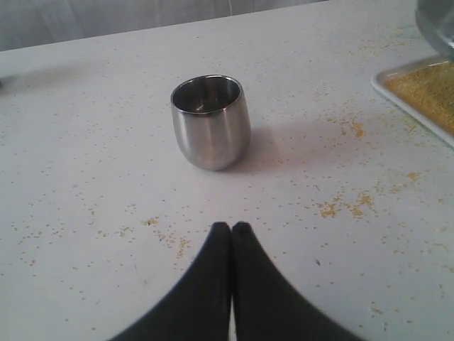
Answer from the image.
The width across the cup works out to 7.3 cm.
